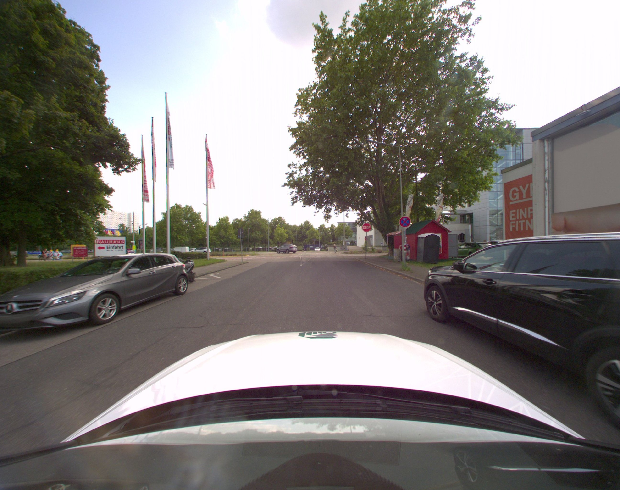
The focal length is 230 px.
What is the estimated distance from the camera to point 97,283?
4900 mm

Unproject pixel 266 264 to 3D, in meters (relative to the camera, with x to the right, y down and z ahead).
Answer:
(-3.92, 1.65, 19.09)

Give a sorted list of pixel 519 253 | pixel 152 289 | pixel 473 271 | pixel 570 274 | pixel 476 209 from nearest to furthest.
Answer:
1. pixel 570 274
2. pixel 519 253
3. pixel 473 271
4. pixel 152 289
5. pixel 476 209

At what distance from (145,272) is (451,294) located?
718 centimetres

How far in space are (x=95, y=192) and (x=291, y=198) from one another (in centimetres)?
1691

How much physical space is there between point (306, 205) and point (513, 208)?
57.8 feet

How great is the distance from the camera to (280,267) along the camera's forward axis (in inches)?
622

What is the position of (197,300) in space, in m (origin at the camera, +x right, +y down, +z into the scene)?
(-3.36, 1.61, 6.67)

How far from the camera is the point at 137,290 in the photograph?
18.9 ft

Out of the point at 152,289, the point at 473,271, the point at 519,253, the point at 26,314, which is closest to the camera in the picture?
the point at 519,253

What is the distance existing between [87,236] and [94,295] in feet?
64.5

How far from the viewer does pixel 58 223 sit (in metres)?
18.8

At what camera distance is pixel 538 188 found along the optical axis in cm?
1191

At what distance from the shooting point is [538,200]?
1191cm

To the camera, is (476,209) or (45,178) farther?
(476,209)

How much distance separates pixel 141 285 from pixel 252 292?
2971 mm

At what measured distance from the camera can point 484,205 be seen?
54816 mm

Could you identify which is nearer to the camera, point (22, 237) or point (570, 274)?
point (570, 274)

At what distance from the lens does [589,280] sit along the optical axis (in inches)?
87.8

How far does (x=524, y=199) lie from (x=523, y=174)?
1604 mm

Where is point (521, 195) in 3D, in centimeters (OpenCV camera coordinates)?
(1370, -312, 1534)

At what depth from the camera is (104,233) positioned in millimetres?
19931

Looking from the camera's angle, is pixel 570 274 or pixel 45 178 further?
pixel 45 178
